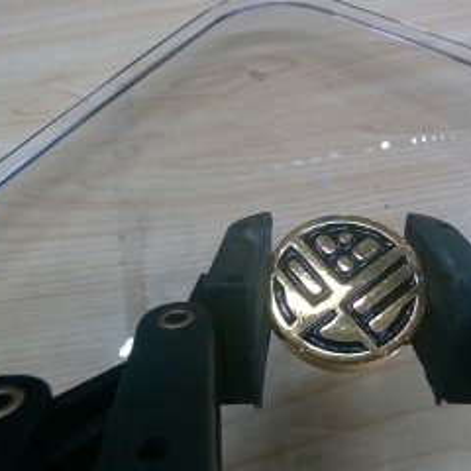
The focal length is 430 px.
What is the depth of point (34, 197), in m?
0.167
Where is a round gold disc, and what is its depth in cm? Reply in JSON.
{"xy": [346, 289], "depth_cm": 8.4}
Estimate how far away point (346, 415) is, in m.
0.125
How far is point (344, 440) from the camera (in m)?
0.121
